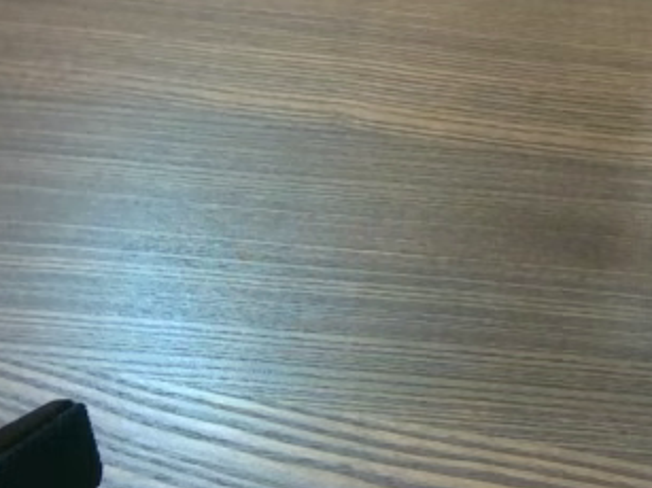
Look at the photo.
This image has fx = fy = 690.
Give the 3D distance separating the surface at column 521, row 225 and the surface at column 60, row 223.
A) 9.1 centimetres B) 19.5 centimetres C) 13.3 centimetres D) 6.2 centimetres
B)
Give the 3D distance separating the surface at column 423, row 122 and the surface at column 326, row 20.
A) 16.2 centimetres B) 1.7 centimetres C) 7.6 centimetres D) 3.6 centimetres
C)
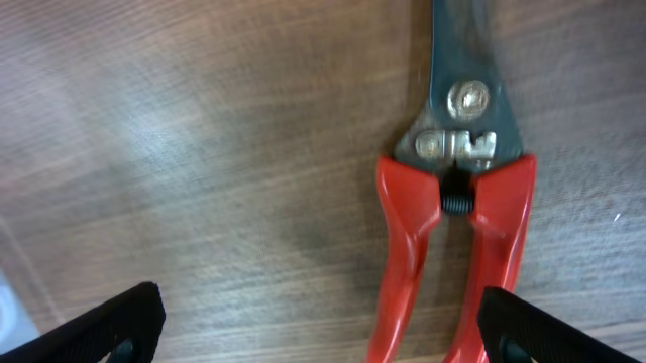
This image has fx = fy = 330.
Give the 3D distance separating the surface at column 448, row 120 and the surface at column 227, row 255.
A) 5.5 centimetres B) 10.3 centimetres
B)
Give the 3D distance separating the surface at column 508, row 187 and the surface at column 229, row 30.
A) 23.0 centimetres B) 11.0 centimetres C) 5.3 centimetres D) 2.5 centimetres
B)
